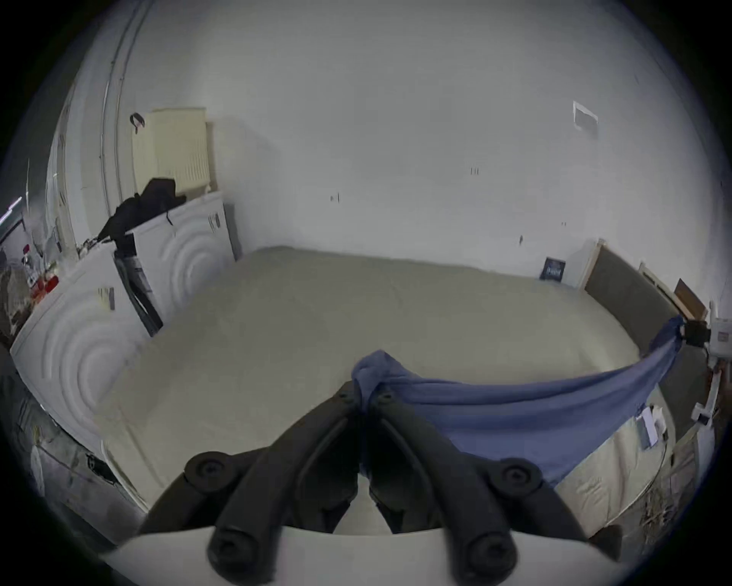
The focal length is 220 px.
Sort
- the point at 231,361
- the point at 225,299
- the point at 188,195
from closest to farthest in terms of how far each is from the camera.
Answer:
the point at 231,361, the point at 225,299, the point at 188,195

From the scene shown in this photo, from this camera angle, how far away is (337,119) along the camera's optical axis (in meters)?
0.752

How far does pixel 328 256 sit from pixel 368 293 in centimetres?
36.3

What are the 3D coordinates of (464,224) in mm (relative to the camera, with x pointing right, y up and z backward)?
(475, 336, -945)

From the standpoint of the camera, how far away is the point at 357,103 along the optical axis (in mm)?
702

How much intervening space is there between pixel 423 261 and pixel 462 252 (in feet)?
0.694

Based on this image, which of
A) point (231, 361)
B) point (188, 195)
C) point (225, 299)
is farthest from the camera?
point (188, 195)

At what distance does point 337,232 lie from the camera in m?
1.056

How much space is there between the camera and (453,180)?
33.22 inches

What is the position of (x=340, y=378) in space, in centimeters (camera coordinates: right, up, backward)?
(-5.9, -19.3, -46.8)

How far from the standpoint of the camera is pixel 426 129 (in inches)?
28.93

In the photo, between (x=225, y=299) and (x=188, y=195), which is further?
(x=188, y=195)

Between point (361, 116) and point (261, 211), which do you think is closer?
point (361, 116)

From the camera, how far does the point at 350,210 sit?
39.02 inches

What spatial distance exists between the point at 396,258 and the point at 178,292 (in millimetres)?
1027

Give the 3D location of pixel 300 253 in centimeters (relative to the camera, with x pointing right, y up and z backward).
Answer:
(-32.7, 20.4, -103.9)

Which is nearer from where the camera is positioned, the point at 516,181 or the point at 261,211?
the point at 516,181

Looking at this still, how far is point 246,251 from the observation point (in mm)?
1183

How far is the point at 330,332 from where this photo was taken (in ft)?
1.926

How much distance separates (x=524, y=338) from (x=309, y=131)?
1.211 metres

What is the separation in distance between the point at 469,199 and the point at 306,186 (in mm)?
780

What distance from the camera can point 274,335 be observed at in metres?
0.560

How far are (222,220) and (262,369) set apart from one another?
88.8 centimetres
